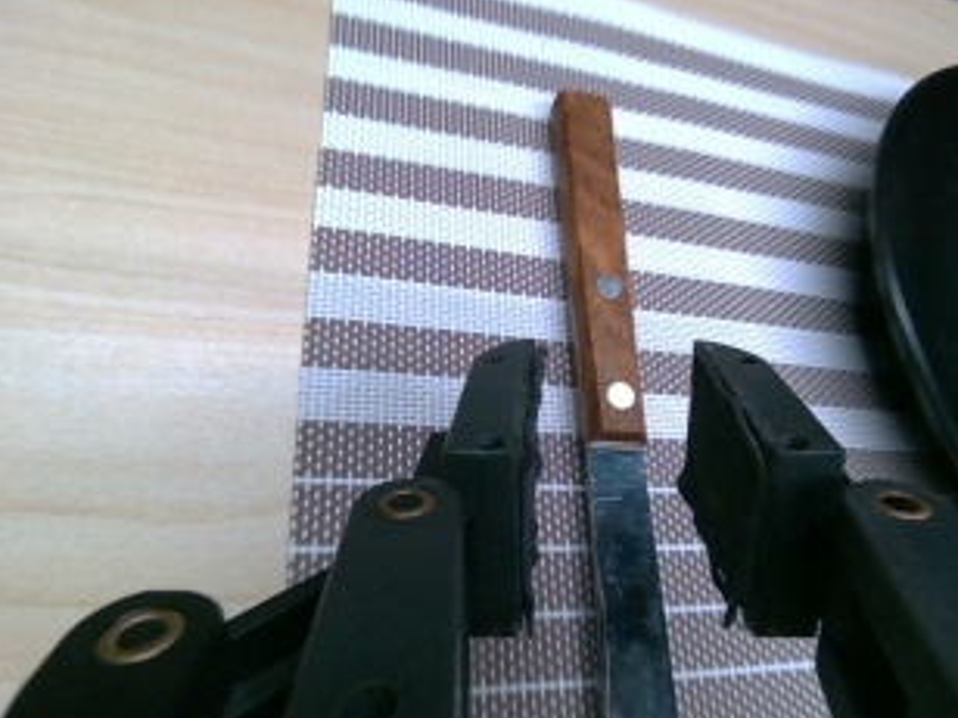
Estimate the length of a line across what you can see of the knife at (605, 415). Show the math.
True span ≈ 1.3 cm
Edge pixels: (583, 418), (642, 412)
Span in pixels = sqrt((642 - 583)^2 + (418 - 412)^2) = 59 px
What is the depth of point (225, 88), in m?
0.16
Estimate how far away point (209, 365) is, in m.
0.13
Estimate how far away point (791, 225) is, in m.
0.20
